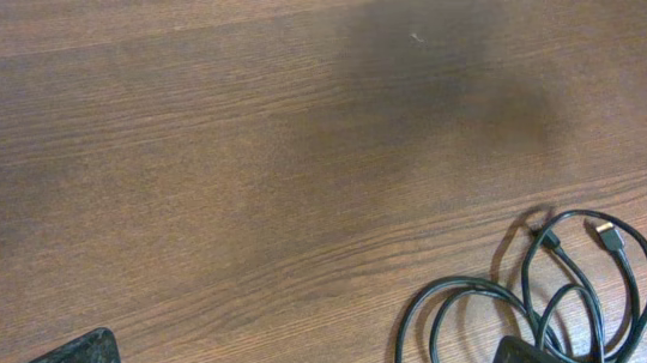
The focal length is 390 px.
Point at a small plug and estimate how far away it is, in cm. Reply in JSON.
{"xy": [612, 240], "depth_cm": 36.4}
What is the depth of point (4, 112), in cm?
32.3
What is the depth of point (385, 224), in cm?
34.2
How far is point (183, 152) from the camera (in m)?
0.335
